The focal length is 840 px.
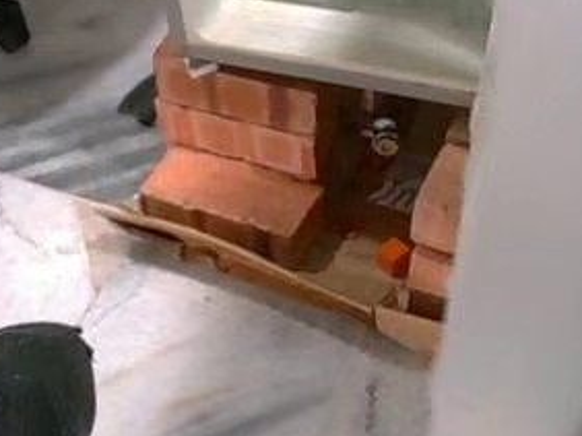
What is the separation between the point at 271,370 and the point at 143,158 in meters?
0.392

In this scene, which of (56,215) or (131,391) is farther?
(56,215)

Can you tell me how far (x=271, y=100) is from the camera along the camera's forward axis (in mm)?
954

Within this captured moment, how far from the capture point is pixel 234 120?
1.001 meters

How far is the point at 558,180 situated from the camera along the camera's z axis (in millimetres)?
407

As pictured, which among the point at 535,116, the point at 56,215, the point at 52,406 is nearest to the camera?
the point at 52,406

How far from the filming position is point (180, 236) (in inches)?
39.15

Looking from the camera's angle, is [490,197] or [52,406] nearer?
[52,406]

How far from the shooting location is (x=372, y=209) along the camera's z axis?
1.051 meters

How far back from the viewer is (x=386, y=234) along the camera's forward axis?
1025 mm

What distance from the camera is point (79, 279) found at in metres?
1.014

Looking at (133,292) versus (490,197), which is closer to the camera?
(490,197)

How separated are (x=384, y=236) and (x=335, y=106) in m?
0.167

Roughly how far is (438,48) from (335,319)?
309 mm

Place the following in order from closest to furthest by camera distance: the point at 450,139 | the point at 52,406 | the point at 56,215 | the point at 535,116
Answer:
the point at 52,406 → the point at 535,116 → the point at 450,139 → the point at 56,215

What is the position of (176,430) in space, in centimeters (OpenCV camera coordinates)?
(-12.1, 22.3, 86.6)

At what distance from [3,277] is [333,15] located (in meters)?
0.498

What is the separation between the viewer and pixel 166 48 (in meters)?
0.970

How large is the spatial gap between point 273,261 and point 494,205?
56.9 centimetres

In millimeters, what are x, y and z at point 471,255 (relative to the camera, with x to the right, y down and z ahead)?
(100, 21, 468)

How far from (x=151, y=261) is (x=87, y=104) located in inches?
12.73

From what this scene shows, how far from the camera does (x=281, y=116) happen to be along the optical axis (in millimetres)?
965

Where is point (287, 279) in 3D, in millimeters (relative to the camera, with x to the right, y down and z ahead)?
(-4, 71, 942)
